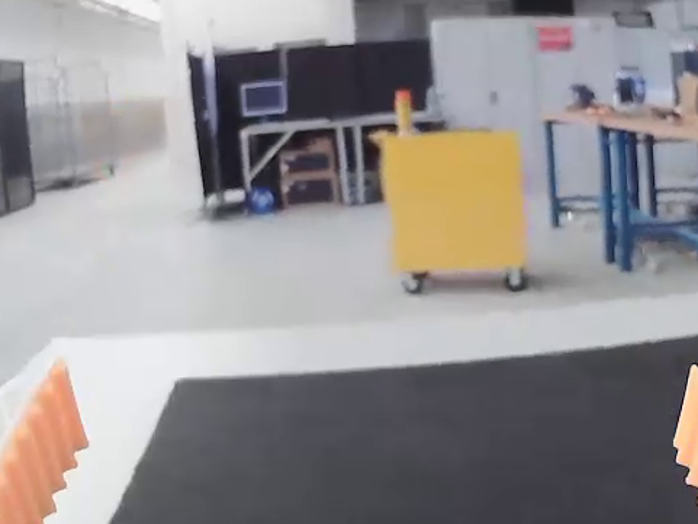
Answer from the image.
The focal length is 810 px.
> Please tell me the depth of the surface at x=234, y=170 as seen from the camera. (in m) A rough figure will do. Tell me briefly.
The estimated depth of the surface at x=234, y=170 from the camera is 7.85 m.
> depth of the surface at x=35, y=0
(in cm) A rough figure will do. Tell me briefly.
Along the camera's viewing axis, the surface at x=35, y=0 is 824 cm out.
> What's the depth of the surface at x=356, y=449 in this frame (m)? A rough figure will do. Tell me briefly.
The surface at x=356, y=449 is at a depth of 0.71 m.
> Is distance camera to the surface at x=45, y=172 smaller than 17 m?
Yes.
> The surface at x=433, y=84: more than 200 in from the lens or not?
Yes.
